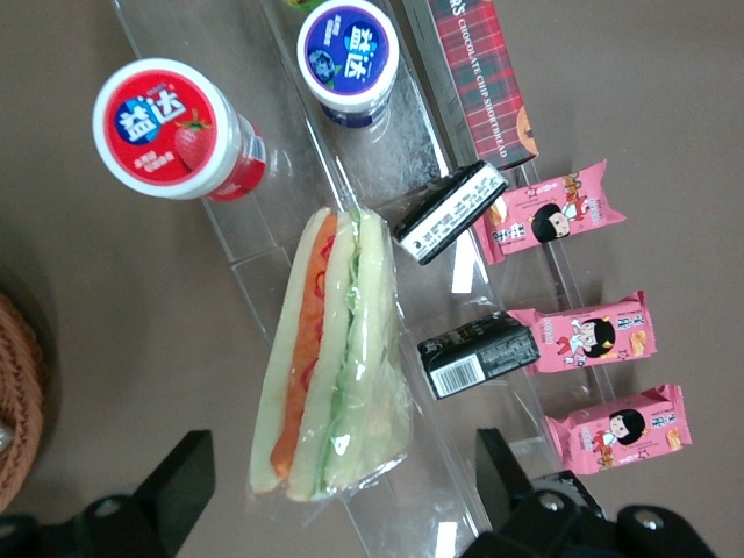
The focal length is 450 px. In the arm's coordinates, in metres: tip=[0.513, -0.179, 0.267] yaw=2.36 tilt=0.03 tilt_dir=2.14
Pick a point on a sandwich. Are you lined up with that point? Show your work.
Sandwich: at (337, 359)
Where the gripper would land: (352, 391)
Error right in the picture ≈ -0.007 m
Error up in the picture ≈ 0.011 m
Picture right, in the arm's axes = (cos(yaw), sin(yaw)) = (cos(2.36), sin(2.36)) = (-0.710, 0.704)
Picture up, in the arm's axes = (-sin(yaw), cos(yaw)) = (-0.704, -0.710)
Move = error right × picture right + error up × picture up = -0.007 × (-0.710, 0.704) + 0.011 × (-0.704, -0.710) = (-0.003, -0.013) m
New position = tip + move = (0.513, -0.179) + (-0.003, -0.013) = (0.510, -0.192) m
Length of the move = √((-0.003)² + (-0.013)²) = 0.013 m
Lined up (within 0.02 m)? 0.013 < 0.02, so yes
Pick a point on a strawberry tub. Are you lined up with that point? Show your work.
Strawberry tub: at (174, 134)
Where the gripper would land: (352, 391)
Error right in the picture ≈ -0.069 m
Error up in the picture ≈ 0.109 m
Picture right, in the arm's axes = (cos(yaw), sin(yaw)) = (cos(2.36), sin(2.36)) = (-0.710, 0.704)
Picture up, in the arm's axes = (-sin(yaw), cos(yaw)) = (-0.704, -0.710)
Move = error right × picture right + error up × picture up = -0.069 × (-0.710, 0.704) + 0.109 × (-0.704, -0.710) = (-0.028, -0.126) m
New position = tip + move = (0.513, -0.179) + (-0.028, -0.126) = (0.485, -0.305) m
Length of the move = √((-0.028)² + (-0.126)²) = 0.129 m
Lined up (within 0.02 m)? 0.129 ≥ 0.02, so no
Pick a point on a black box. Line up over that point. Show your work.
Black box: at (478, 358)
Where the gripper would land: (352, 391)
Error right in the picture ≈ 0.078 m
Error up in the picture ≈ -0.016 m (measured parallel to the ground, though from here the point appears above the landing spot)
Picture right, in the arm's axes = (cos(yaw), sin(yaw)) = (cos(2.36), sin(2.36)) = (-0.710, 0.704)
Picture up, in the arm's axes = (-sin(yaw), cos(yaw)) = (-0.704, -0.710)
Move = error right × picture right + error up × picture up = 0.078 × (-0.710, 0.704) + (-0.016) × (-0.704, -0.710) = (-0.044, 0.066) m
New position = tip + move = (0.513, -0.179) + (-0.044, 0.066) = (0.469, -0.113) m
Length of the move = √((-0.044)² + 0.066²) = 0.079 m
Lined up already (within 0.02 m)? 0.079 ≥ 0.02, so no
